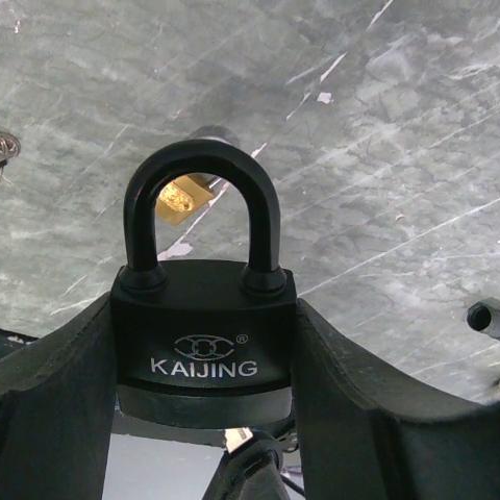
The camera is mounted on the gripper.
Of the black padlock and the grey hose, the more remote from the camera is the grey hose.
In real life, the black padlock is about 8.4 cm long.
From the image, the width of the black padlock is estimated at 5.3 cm.
